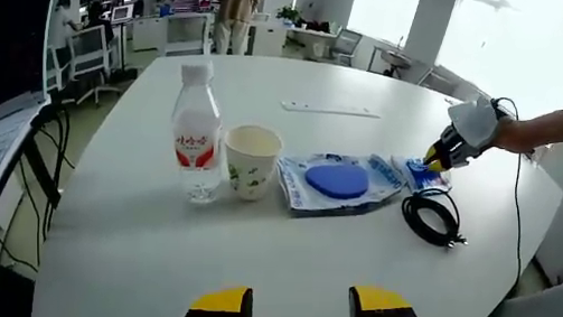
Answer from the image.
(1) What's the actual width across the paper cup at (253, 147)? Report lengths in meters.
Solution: I'd say 0.056 meters.
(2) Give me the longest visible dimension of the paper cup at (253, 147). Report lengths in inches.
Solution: Roughly 3.8 inches.
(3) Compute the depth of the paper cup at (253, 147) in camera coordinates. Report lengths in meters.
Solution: Somewhere near 0.310 meters.
